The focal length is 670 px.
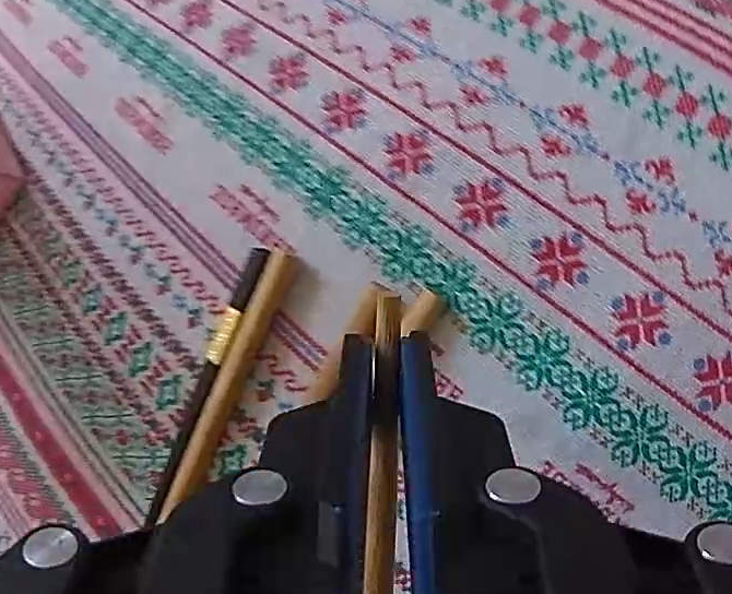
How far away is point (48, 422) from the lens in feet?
0.871

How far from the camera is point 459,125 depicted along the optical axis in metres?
0.198

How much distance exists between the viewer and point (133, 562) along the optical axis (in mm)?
77

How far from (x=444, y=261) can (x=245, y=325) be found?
0.220ft

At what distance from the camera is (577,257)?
0.593 feet

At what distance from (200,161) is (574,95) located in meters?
0.135

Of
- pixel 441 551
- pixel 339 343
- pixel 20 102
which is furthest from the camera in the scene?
pixel 20 102

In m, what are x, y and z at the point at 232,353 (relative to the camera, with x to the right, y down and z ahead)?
(-0.043, 0.019, 0.217)

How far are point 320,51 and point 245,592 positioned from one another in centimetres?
19.0

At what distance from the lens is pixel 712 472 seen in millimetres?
160

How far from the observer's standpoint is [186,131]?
24.4 centimetres

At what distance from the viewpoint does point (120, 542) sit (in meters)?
0.079

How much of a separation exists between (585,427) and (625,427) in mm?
11

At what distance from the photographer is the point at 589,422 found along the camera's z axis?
0.175 metres

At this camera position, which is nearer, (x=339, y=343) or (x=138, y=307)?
(x=339, y=343)

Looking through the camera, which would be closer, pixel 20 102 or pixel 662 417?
pixel 662 417

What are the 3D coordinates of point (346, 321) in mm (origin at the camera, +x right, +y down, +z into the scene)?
(-6, 8, 209)
